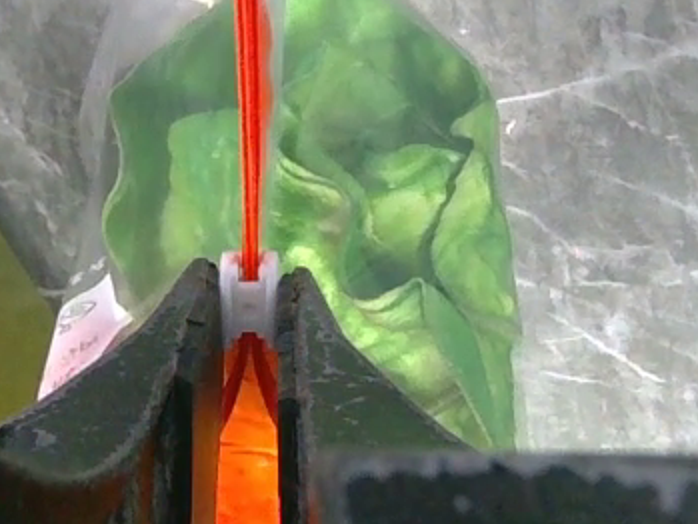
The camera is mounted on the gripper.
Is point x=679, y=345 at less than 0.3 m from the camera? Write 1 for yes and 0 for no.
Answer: 0
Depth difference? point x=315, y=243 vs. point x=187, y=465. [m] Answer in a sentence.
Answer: Point x=315, y=243 is 0.067 m farther back.
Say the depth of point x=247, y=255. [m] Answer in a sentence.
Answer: Point x=247, y=255 sits about 0.137 m away.
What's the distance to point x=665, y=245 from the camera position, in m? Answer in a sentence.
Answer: Point x=665, y=245 sits about 0.369 m away.
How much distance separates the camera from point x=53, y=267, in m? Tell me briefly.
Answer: Depth: 0.413 m.
